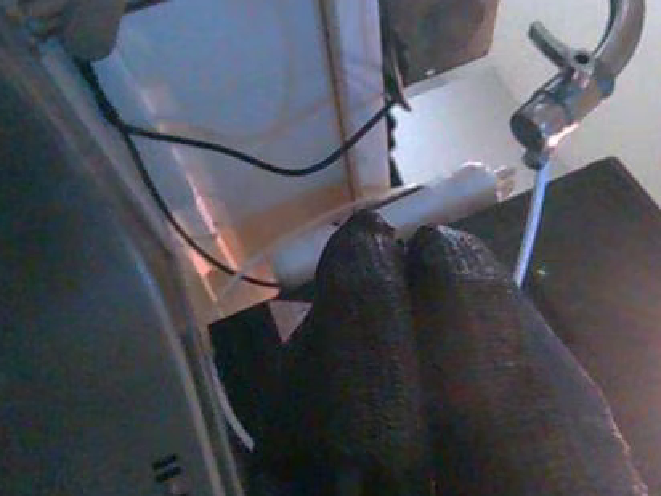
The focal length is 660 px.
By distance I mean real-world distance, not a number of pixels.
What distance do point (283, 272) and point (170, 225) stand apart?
12.8cm

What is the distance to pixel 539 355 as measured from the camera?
0.225 feet

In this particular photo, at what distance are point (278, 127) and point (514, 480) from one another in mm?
574

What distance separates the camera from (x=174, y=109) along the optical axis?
54.2 cm

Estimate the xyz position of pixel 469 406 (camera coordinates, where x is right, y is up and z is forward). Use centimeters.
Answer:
(1.4, -1.6, 6.5)

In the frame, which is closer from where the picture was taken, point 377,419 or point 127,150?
point 377,419

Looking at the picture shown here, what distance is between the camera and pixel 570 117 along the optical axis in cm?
33.4

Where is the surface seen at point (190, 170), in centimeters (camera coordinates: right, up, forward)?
(-13.3, 7.3, 61.3)

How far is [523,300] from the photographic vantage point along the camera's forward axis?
76 millimetres

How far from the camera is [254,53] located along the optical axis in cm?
52.0

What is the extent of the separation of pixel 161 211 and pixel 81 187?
0.099 meters

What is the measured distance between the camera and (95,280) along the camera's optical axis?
478mm

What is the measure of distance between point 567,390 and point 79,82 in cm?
38.5

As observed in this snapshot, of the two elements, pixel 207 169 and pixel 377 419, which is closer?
pixel 377 419

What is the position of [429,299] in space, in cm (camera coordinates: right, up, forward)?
(1.2, -0.6, 7.7)

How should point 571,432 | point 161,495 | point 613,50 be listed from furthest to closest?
point 161,495, point 613,50, point 571,432

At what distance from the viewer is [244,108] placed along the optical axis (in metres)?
0.572

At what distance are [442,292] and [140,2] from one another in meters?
0.356

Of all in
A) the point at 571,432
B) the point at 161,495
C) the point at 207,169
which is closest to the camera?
the point at 571,432

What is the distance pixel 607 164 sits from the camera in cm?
60.1

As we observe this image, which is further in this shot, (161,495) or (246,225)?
(246,225)

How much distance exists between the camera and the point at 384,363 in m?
0.067
